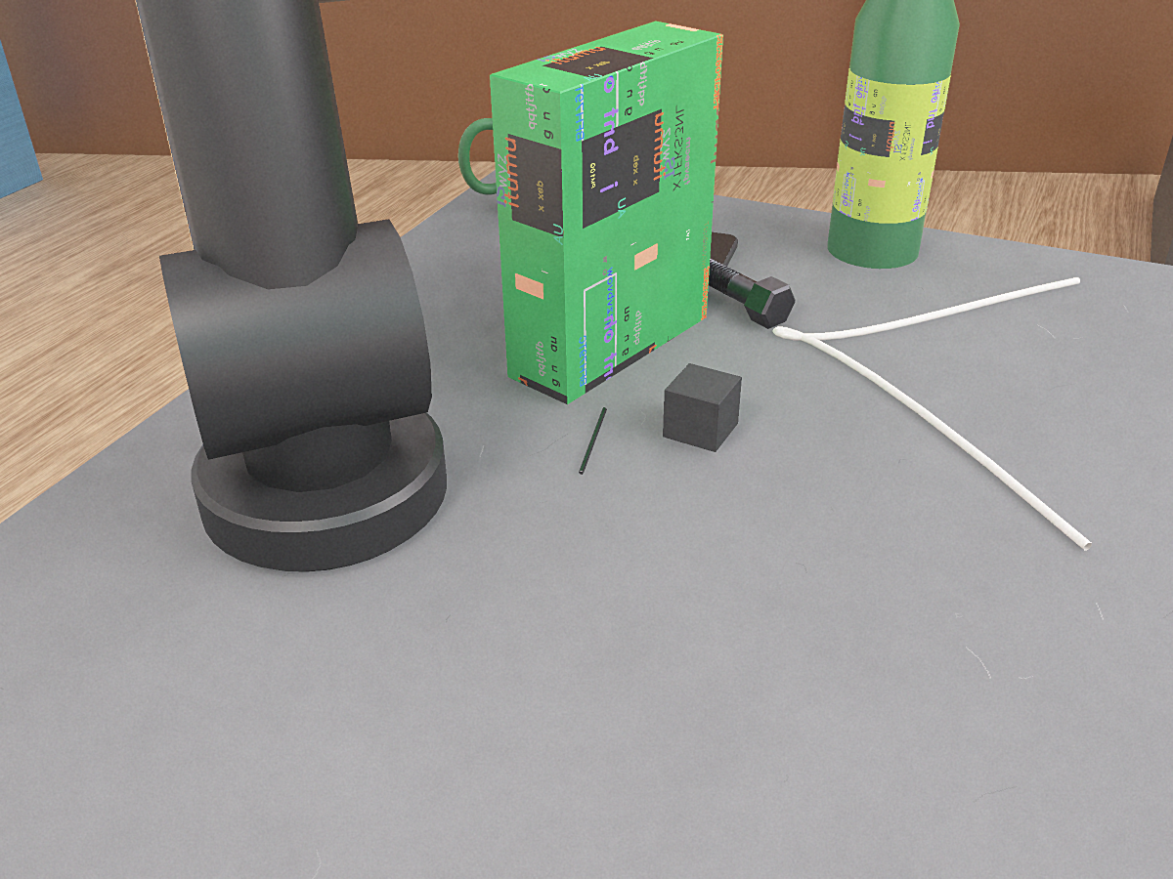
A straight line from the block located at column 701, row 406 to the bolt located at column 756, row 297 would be 0.17 m long.
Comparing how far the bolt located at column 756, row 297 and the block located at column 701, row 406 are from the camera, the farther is the bolt.
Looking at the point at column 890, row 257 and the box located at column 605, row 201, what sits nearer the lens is the box located at column 605, row 201.
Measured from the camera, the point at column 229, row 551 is 0.60 m away.
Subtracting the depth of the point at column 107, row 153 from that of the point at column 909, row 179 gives -2.69 m.
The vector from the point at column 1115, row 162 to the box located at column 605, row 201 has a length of 3.14 m.
